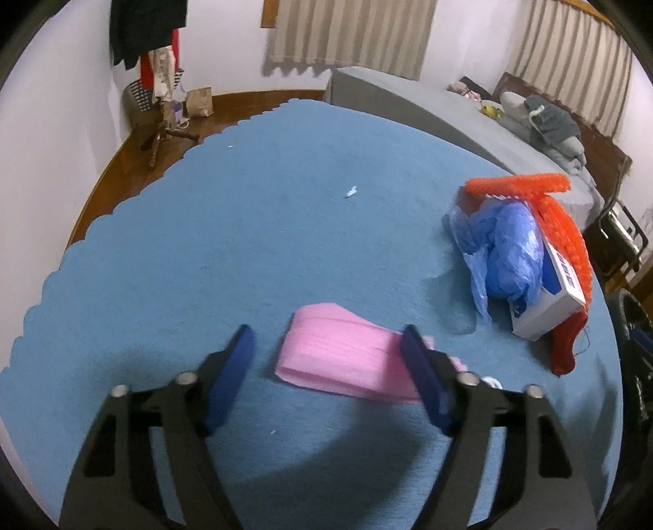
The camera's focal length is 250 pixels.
### Report the depth value at the point at <300, 205>. Answer in a sentence.
Its depth is about 198 mm.

### Report the depth value at the point at <249, 61>. Answer in a sentence.
Its depth is about 1509 mm.

### Report the depth value at the point at <480, 173>. Answer in a sentence.
Its depth is about 319 mm.

### Report the depth value at the point at <432, 107>. Answer in a sentence.
Its depth is about 912 mm.

### Report the depth value at the point at <394, 297>. Answer in a sentence.
Its depth is about 153 mm.

